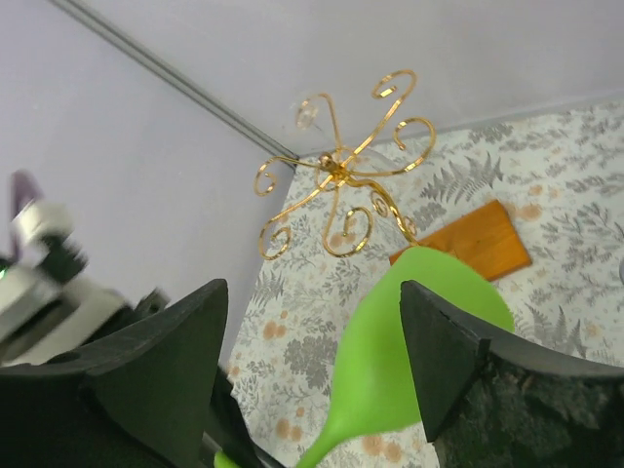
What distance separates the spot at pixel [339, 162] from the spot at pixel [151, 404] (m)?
0.377 m
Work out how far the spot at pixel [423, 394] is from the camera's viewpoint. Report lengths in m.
0.118 m
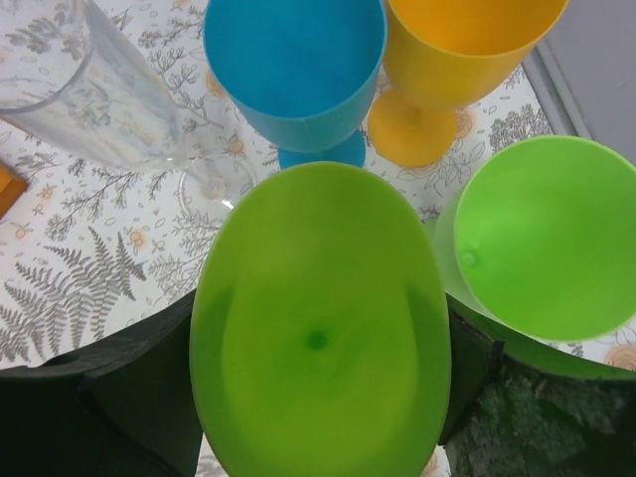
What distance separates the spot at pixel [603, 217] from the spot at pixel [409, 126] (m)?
0.188 m
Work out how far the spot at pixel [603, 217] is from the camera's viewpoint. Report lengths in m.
0.172 m
